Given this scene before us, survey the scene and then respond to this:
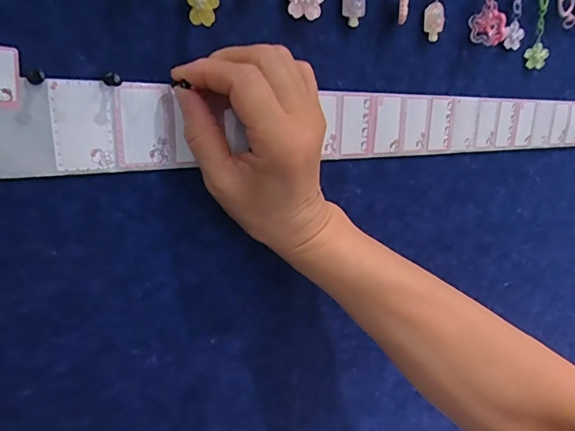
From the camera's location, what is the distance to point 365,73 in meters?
0.356

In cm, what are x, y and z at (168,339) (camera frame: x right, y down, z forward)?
(-8.1, 8.5, 32.1)

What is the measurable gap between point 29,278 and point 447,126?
1.129 feet

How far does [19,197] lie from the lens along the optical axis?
25.8 cm

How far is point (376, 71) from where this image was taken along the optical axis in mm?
360

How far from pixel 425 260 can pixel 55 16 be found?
1.150ft

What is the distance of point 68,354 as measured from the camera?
28.9 centimetres

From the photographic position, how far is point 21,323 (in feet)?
0.893

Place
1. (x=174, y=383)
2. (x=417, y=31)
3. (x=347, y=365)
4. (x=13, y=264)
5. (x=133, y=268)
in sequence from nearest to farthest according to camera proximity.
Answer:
(x=13, y=264)
(x=133, y=268)
(x=174, y=383)
(x=417, y=31)
(x=347, y=365)

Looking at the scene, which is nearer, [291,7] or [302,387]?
[291,7]

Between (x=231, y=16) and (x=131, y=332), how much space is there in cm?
21.4

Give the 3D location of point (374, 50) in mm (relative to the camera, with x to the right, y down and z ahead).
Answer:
(69, -130, 353)

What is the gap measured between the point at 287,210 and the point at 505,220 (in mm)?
330

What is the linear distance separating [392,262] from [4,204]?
233mm

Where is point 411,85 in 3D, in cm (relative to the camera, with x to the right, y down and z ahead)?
(10.6, -11.1, 38.4)

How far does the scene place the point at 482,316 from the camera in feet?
0.998

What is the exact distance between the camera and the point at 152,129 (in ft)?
0.932

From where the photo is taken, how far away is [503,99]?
436mm

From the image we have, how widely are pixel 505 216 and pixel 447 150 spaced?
140mm

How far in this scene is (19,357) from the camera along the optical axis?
10.84 inches

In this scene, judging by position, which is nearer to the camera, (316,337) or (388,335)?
(388,335)

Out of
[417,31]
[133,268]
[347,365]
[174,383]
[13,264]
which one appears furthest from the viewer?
[347,365]

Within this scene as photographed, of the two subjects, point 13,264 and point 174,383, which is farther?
point 174,383
